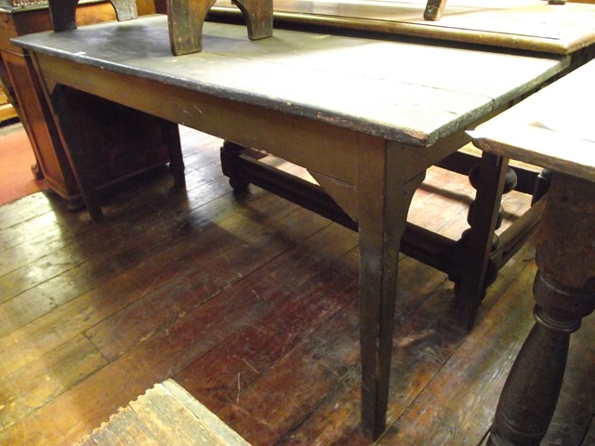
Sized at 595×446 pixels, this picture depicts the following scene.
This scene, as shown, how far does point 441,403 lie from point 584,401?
0.35 meters

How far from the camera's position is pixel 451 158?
5.68ft

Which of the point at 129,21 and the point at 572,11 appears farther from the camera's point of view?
the point at 129,21

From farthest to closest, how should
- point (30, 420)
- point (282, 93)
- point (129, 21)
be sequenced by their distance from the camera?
point (129, 21), point (30, 420), point (282, 93)

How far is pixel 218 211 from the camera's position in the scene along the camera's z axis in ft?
6.84

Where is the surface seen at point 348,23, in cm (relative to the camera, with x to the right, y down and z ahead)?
(14, -56, 129)

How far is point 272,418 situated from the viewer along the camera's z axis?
45.1 inches

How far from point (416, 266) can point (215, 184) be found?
44.5 inches

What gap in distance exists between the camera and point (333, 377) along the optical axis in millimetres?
1245

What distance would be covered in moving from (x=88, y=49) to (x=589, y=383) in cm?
166

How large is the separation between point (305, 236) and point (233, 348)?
641mm

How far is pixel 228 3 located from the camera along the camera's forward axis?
1.82 meters

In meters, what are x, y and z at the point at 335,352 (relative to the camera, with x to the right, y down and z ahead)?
(0.11, 0.37, 1.32)

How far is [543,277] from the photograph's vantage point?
0.73 m

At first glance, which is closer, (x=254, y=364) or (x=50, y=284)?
(x=254, y=364)

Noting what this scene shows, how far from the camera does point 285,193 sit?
6.04ft

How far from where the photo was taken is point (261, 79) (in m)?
0.91

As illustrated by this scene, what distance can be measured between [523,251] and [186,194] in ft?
4.94

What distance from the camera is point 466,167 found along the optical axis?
1711 mm

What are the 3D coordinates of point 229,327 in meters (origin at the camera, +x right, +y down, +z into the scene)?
(-0.21, 0.32, 1.43)

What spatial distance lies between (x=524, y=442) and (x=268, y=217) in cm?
135

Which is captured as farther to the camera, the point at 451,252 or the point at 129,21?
the point at 129,21

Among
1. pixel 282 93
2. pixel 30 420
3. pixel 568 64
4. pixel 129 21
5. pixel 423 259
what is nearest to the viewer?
pixel 282 93
